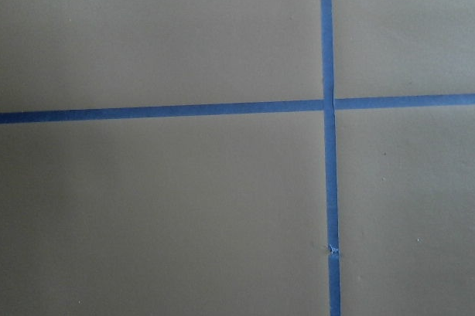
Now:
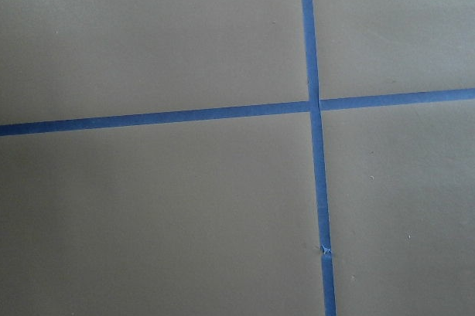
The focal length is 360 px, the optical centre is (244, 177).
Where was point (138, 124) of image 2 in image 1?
[149, 117]
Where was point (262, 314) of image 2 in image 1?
[267, 311]
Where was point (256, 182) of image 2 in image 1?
[266, 180]
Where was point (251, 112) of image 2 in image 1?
[264, 108]
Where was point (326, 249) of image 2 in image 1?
[333, 249]
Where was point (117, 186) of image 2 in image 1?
[127, 178]
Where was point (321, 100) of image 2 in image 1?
[336, 99]
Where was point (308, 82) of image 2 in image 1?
[323, 80]
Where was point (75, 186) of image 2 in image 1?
[85, 177]
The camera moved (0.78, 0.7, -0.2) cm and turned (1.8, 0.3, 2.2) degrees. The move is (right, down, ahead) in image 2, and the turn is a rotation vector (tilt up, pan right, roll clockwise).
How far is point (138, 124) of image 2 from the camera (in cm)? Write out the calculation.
Same point in image 1: (149, 117)
Lens distortion: small
Without the rotation = (149, 117) rotated by (-1.8, -0.3, -2.2) degrees = (145, 132)
Shift in y = 132 − 124 = 8 px, too small to triangulate
Estimated depth ≈ 32.7 cm
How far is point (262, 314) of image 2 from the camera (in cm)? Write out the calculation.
Same point in image 1: (267, 311)
Lens distortion: small
Without the rotation = (267, 311) rotated by (-1.8, -0.3, -2.2) degrees = (271, 323)
Shift in x = 271 − 262 = 9 px, too small to triangulate
Estimated depth ≈ 32.9 cm
